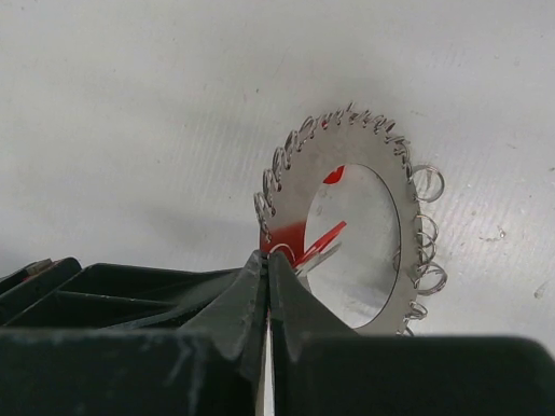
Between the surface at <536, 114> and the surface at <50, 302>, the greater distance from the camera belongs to the surface at <536, 114>.
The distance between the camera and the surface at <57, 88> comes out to 0.32 m.
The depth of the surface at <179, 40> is 0.30 m.
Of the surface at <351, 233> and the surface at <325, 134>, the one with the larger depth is the surface at <351, 233>.
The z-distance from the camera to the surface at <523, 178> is 0.25 m.
